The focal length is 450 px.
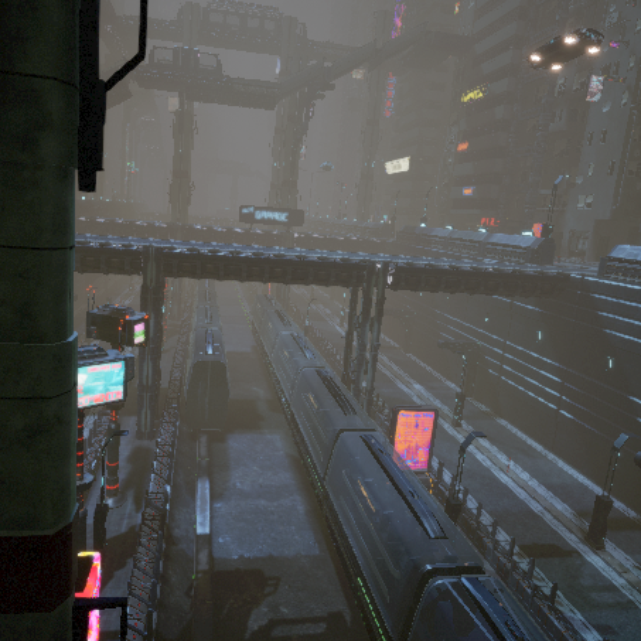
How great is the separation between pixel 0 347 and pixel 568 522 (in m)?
28.0

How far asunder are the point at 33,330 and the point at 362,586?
16074 millimetres

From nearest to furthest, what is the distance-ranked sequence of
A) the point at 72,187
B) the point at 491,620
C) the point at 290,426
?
the point at 72,187 → the point at 491,620 → the point at 290,426

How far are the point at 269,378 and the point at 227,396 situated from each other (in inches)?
417

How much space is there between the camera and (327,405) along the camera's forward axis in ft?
91.7

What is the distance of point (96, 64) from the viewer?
15.4ft

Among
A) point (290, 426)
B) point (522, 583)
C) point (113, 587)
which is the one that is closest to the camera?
point (113, 587)

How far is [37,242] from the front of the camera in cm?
471

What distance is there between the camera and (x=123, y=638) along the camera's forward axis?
6.54 metres

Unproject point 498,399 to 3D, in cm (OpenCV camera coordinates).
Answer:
(1383, 605, 3851)

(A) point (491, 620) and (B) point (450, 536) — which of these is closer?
(A) point (491, 620)

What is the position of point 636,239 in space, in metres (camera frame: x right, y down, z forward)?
(27.53, -7.41, 43.16)

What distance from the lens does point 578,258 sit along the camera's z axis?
4765cm

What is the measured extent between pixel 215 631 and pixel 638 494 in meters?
23.3

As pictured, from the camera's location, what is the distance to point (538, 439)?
34454mm

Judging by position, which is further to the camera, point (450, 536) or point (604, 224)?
point (604, 224)

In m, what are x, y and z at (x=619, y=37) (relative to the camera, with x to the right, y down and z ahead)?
(26.82, -25.92, 42.60)

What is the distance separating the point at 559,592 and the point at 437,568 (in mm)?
10143

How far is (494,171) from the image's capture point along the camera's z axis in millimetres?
55057

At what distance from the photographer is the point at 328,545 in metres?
22.8

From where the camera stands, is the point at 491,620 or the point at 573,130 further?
the point at 573,130

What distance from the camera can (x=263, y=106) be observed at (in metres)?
57.0

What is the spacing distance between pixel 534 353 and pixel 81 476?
101 feet
